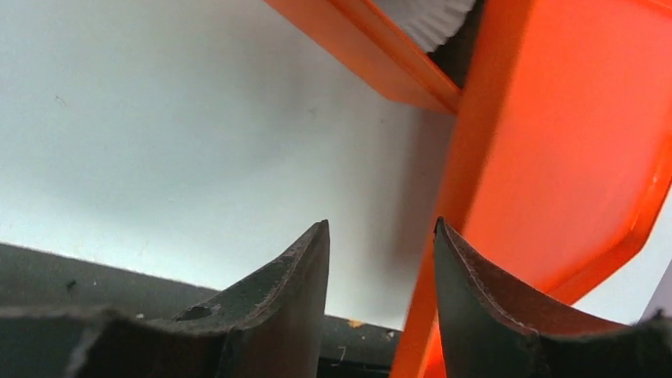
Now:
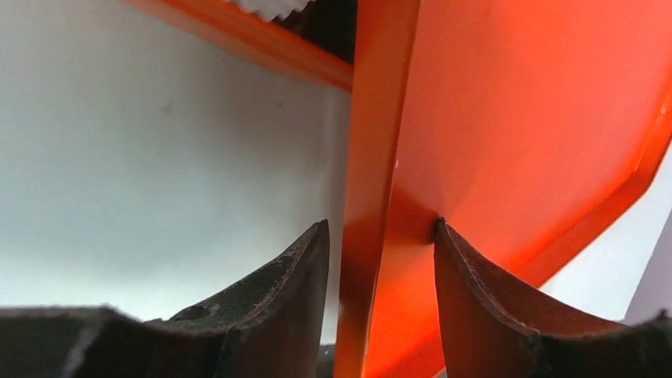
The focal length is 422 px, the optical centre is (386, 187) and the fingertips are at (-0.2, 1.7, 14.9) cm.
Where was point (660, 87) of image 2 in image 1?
[652, 159]
